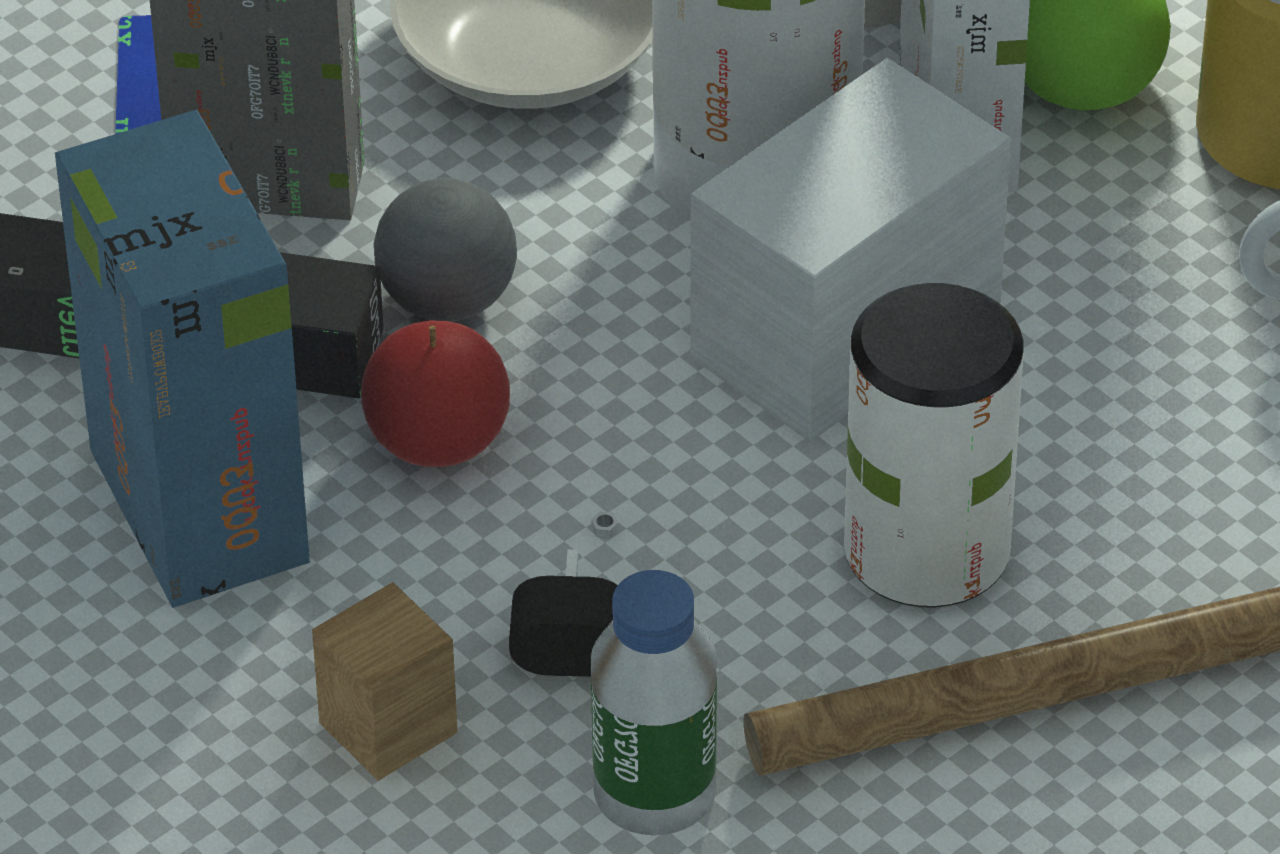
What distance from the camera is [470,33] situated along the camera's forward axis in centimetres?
227.3

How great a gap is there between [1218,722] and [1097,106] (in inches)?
13.18

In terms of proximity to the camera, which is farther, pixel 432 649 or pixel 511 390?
pixel 511 390

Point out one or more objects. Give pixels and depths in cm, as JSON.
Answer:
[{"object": "plug", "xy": [559, 621], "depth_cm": 199.6}, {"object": "bottle", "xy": [654, 708], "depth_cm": 191.1}]

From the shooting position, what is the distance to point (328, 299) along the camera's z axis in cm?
211.1

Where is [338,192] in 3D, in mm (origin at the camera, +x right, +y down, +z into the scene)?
(-127, -99, 2186)

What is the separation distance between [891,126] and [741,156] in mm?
84

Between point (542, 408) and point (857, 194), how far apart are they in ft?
0.528

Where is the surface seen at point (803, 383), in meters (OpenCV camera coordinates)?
(0.066, -0.017, 2.085)

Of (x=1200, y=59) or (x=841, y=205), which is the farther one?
(x=1200, y=59)

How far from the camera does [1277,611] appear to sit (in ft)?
6.589

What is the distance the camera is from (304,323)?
2101mm

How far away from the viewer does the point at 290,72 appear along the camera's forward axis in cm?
213.9

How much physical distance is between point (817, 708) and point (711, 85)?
296 millimetres

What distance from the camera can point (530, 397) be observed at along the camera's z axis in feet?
6.971

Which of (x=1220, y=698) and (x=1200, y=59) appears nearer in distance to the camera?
(x=1220, y=698)

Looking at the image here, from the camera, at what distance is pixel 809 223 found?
205.8 centimetres

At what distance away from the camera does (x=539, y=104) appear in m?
2.216
